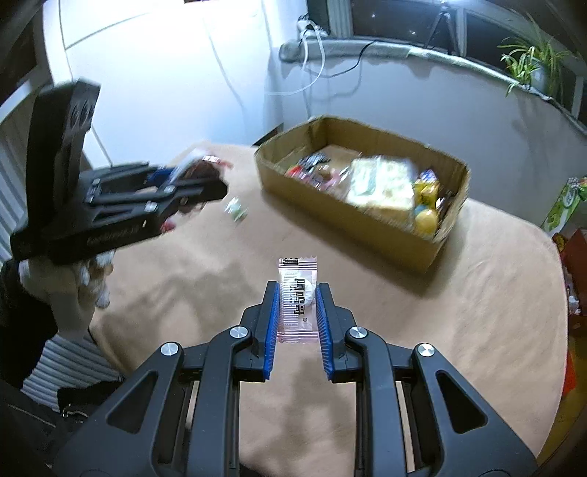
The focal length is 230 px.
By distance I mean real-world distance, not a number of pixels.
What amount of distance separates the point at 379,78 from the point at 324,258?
600 millimetres

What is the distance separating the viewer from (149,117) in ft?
1.26

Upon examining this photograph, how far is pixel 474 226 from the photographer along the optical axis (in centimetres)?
24.2

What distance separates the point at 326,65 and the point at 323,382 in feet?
2.55

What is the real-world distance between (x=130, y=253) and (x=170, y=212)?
0.790 feet

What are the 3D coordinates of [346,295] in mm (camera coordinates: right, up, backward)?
(51, -63, -214)

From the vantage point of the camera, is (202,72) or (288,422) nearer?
(288,422)

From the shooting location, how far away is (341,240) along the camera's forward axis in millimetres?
260

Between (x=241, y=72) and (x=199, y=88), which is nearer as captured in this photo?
(x=199, y=88)

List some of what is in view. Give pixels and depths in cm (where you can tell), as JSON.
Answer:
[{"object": "small pink-white candy packet", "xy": [298, 301], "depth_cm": 11.8}, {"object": "small green-white candy", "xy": [237, 210], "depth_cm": 31.0}, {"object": "box", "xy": [352, 224], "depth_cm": 22.9}, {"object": "tan tablecloth", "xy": [495, 294]}]

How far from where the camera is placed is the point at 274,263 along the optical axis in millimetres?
250

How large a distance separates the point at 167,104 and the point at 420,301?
60.3 centimetres

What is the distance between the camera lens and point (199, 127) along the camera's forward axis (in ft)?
1.70

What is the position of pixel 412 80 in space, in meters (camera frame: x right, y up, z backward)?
(0.337, 0.431, -0.474)

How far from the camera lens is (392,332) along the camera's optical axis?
18.2 cm

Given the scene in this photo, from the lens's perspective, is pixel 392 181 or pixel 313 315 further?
pixel 392 181

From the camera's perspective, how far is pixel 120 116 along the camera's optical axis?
0.32m

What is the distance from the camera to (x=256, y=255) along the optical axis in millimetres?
260
